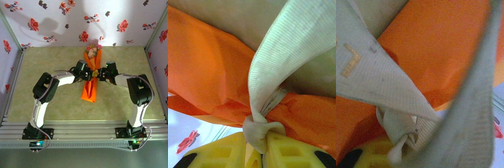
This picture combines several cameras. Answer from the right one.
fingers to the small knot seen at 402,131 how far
Something like 2.6 cm.

